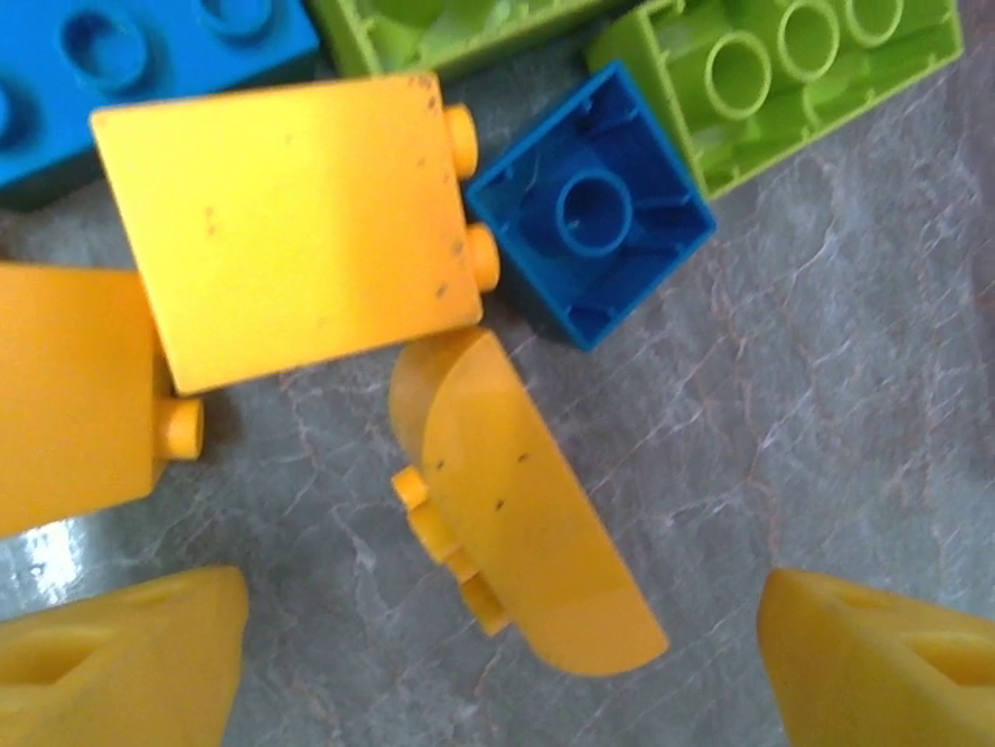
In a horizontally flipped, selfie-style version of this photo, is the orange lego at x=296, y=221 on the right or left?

right

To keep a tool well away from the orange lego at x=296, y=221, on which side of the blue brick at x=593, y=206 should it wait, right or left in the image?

right

